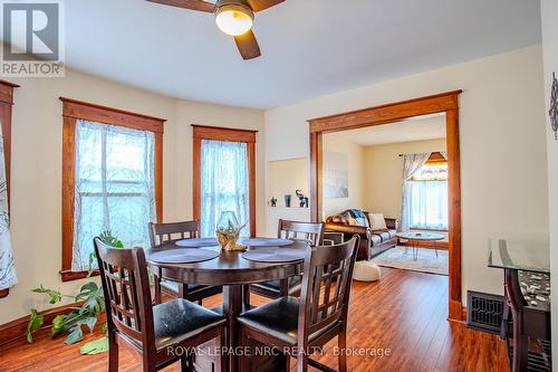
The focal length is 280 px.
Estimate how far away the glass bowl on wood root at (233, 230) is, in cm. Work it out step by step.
Edges: (231, 210), (231, 251)
Actual span ≈ 28.9 cm
Span in pixels = 251 - 210 = 41 px
Depth = focal length * actual span / span in pixels = 280 * 28.9 / 41 = 197.4 cm
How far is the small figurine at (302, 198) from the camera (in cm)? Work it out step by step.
Edges: (299, 189), (305, 207)
Actual span ≈ 27.7 cm
Span in pixels = sqrt((305 - 299)^2 + (207 - 189)^2) = 19 px
Depth = focal length * actual span / span in pixels = 280 * 27.7 / 19 = 408.2 cm
